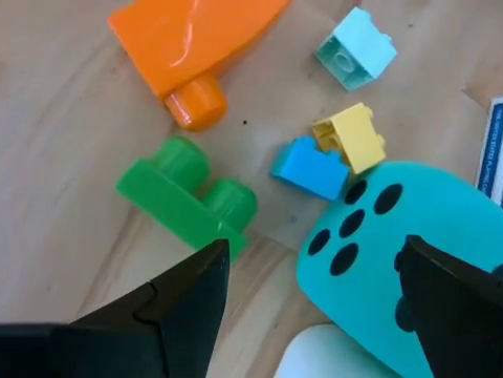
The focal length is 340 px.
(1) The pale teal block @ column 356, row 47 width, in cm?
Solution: 3.2
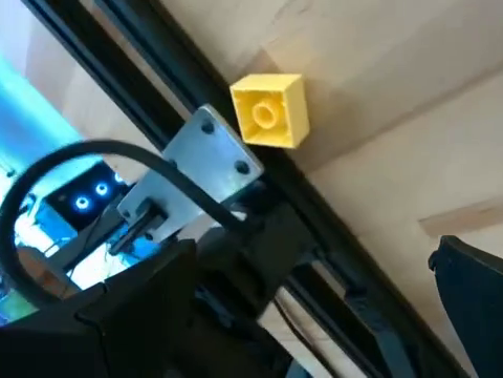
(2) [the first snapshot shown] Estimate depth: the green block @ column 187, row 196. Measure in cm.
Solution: 15.4
